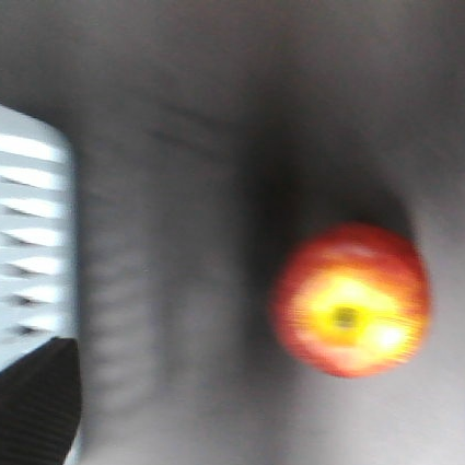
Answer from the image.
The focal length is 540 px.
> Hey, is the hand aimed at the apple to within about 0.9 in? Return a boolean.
False
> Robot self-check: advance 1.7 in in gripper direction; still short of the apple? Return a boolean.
True
